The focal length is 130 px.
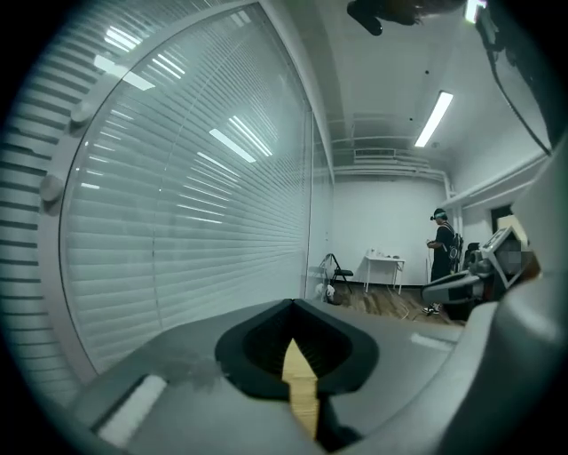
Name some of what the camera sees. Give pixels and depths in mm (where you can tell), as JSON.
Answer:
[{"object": "folding chair", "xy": [337, 268], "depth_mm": 2611}, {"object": "white table", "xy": [385, 260], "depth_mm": 2553}, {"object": "person", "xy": [439, 249]}]

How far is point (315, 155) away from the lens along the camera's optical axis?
1.167 metres

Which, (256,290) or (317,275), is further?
(317,275)

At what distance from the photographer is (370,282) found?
8.648 ft

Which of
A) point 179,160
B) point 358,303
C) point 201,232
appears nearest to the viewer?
point 179,160

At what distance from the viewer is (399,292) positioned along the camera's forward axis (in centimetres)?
222.0

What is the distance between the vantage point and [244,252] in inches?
14.75

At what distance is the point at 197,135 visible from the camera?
213 millimetres

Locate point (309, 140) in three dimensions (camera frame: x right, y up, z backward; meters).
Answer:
(0.191, 0.741, -0.985)

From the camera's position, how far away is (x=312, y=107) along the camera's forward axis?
3.695ft

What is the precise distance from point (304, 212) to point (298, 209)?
119 millimetres

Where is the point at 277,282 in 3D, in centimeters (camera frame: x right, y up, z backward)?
(-3.8, -22.6, -55.7)

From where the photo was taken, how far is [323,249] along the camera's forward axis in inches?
60.53

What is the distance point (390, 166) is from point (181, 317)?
3.645 m

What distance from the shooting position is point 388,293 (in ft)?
7.246

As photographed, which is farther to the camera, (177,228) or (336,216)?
(336,216)

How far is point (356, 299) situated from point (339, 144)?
128.13 inches

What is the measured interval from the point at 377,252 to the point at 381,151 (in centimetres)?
232.0
